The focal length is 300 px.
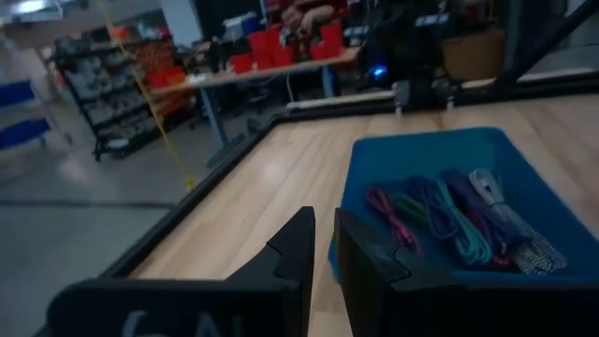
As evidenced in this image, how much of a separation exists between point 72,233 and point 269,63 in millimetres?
2079

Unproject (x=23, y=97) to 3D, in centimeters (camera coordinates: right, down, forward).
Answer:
(-440.3, -116.6, 475.7)

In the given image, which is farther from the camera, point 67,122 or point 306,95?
point 67,122

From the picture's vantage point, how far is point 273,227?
1.352 feet

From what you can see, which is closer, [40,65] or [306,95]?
[306,95]

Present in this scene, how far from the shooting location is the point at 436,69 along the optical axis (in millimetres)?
649

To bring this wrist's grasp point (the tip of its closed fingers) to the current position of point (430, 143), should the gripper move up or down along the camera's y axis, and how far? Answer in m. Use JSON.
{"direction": "up", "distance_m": 0.055}

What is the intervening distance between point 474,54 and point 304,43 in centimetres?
117.8

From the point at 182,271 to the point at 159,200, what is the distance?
2459 millimetres

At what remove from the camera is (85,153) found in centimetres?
437.4

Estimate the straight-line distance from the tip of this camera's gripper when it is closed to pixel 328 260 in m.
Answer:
0.240

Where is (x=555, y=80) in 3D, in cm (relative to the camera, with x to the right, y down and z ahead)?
(53.2, -18.9, 62.8)

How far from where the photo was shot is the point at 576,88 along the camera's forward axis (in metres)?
0.587

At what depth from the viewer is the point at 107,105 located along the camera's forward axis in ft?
12.172

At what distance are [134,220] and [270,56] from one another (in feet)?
5.452

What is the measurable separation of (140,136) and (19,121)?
2526 mm

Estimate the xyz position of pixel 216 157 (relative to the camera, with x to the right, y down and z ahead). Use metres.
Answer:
(-0.877, -0.141, 3.133)

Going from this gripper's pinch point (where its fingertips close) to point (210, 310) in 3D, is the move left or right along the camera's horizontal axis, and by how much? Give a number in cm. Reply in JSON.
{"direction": "left", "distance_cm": 2.0}

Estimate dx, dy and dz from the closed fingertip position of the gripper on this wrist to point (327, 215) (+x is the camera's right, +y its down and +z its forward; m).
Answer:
(0.024, 0.041, 0.301)

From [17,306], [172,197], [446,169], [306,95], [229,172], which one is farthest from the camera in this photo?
[306,95]

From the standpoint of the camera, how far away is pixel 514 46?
208.1 centimetres

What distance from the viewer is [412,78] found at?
668mm

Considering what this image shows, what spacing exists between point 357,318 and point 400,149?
356 mm

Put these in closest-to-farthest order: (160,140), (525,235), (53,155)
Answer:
1. (525,235)
2. (160,140)
3. (53,155)

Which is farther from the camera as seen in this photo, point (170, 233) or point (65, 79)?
point (65, 79)

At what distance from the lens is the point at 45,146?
503.9cm

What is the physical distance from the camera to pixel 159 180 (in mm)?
2974
